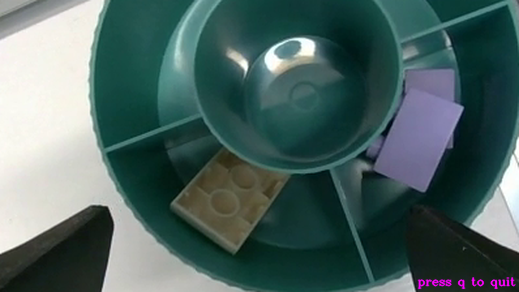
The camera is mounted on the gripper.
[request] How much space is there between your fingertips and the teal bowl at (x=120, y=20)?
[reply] Approximately 9.3 cm.
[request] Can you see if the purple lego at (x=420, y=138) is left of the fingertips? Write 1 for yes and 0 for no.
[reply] 0
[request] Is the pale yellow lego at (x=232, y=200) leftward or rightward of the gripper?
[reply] Left.
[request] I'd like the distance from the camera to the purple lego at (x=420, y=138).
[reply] Approximately 18.4 cm.
